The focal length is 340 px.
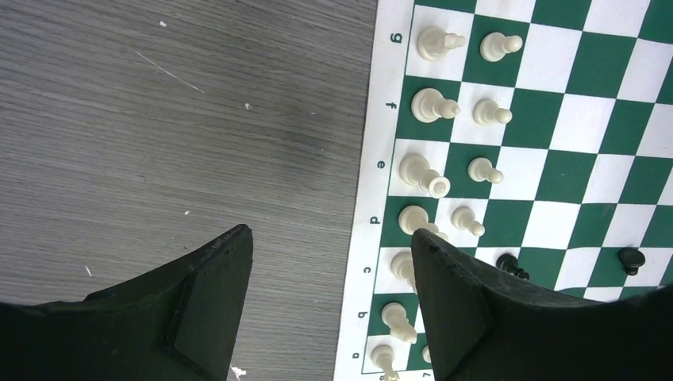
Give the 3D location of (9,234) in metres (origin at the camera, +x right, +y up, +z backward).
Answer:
(-0.184, -0.024, -0.191)

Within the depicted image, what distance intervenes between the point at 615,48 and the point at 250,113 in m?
0.232

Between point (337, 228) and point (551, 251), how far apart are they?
6.67 inches

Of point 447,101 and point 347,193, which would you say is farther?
point 347,193

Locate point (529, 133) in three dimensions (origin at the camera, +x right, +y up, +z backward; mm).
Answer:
(128, 39, -226)

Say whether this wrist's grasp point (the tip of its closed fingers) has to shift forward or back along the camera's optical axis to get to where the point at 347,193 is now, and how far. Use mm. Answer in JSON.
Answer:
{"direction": "forward", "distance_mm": 68}

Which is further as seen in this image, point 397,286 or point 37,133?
point 397,286

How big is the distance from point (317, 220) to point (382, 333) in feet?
0.355

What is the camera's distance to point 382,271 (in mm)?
241

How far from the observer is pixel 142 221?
7.92 inches

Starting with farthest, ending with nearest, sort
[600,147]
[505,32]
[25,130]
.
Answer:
[600,147], [505,32], [25,130]

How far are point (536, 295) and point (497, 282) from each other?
0.011 m

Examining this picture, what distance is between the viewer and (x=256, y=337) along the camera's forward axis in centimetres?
24.2

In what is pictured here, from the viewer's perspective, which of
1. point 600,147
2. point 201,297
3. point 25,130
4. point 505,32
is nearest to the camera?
point 201,297

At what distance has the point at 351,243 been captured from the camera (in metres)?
0.230

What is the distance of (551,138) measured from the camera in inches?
9.04

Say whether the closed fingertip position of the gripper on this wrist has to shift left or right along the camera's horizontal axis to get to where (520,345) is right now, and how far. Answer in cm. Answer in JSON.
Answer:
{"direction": "right", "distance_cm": 3.6}

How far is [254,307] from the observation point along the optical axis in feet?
0.766

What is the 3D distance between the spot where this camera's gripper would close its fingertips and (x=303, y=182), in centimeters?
6.8

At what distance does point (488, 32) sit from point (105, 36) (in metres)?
0.207

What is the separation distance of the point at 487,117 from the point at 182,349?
200mm

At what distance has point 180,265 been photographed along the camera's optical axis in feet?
0.318

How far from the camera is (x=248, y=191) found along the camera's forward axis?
0.678ft

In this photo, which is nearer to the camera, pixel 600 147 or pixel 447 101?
pixel 447 101

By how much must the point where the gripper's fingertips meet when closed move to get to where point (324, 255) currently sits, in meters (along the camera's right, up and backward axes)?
(-0.005, -0.024, -0.080)

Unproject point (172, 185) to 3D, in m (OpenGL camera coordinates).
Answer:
(-0.095, 0.004, -0.197)

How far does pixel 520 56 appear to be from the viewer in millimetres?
208
